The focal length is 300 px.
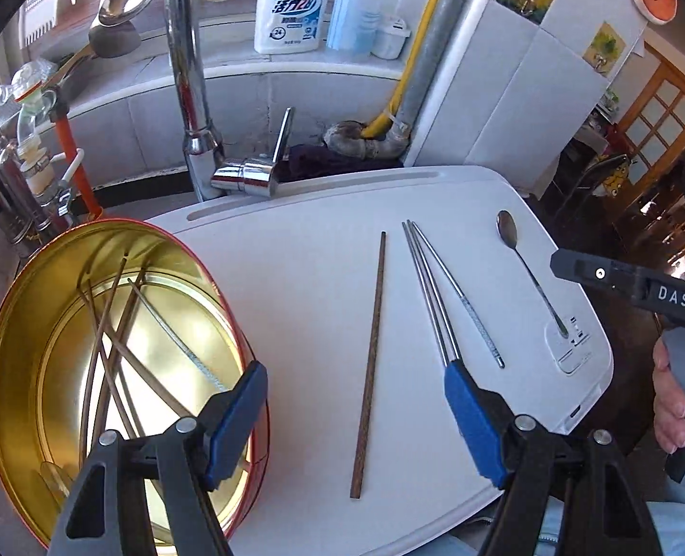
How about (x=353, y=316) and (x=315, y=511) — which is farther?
(x=353, y=316)

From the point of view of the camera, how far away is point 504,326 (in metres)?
0.268

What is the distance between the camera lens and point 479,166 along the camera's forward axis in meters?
0.416

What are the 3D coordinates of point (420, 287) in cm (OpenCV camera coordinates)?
(7.6, 0.9, 27.8)

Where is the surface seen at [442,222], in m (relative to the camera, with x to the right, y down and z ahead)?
(0.118, -0.067, 0.330)

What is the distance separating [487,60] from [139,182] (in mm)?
516

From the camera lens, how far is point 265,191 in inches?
11.44

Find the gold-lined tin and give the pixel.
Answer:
(17,360)

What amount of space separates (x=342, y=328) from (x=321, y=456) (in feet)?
0.352

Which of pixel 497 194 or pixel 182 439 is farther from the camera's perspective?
pixel 497 194

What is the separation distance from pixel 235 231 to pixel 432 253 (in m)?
0.207

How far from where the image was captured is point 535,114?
0.324 m

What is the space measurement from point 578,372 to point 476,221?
0.756ft

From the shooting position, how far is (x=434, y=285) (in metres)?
0.278

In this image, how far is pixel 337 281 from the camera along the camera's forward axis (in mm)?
269

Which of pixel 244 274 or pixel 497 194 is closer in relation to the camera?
pixel 244 274

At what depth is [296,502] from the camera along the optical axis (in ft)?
0.552

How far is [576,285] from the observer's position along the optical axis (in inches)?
12.55
